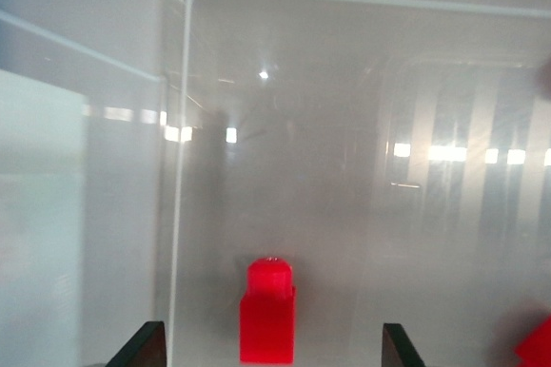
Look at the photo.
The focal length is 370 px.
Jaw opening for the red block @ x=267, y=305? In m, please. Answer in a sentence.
The true width of the red block @ x=267, y=305 is 0.030 meters.

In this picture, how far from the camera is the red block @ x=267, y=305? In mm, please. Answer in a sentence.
Measured from the camera, the red block @ x=267, y=305 is 205 millimeters away.

